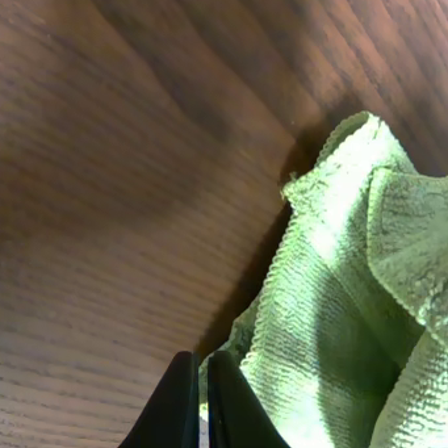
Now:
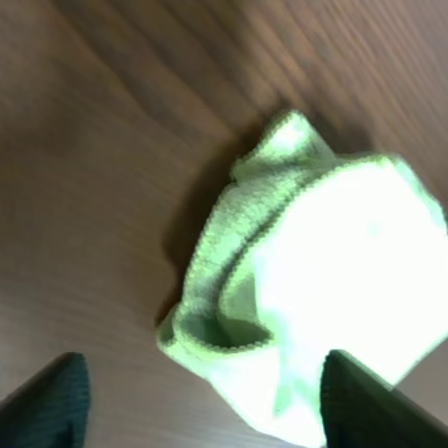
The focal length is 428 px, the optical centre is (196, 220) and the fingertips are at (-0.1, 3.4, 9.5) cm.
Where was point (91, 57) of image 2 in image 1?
[112, 36]
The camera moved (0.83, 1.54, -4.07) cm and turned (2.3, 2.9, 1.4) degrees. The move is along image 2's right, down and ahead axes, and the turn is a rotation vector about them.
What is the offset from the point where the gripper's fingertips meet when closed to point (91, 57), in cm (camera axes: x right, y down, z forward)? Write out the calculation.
Same point in image 1: (112, 36)
Lens distortion: small
Without the rotation = (112, 36) rotated by (-2.3, -2.9, -1.4) degrees = (87, 56)
Shift in x = 87 - 91 = -4 px, too small to triangulate
Depth ≈ 15.0 cm
Right of the camera = (x - centre x) * depth / focal length = (91 - 196) * 15.0 / 428 = -3.7 cm
Down from the camera = (y - centre y) * depth / focal length = (57 - 220) * 15.0 / 428 = -5.7 cm
From the fingertips = (right, down, depth) - fingertips = (-3.7, -5.7, 15.0) - (-0.1, 3.4, 9.5) = (-3.6, -9.1, 5.5) cm
Between the fingers? no
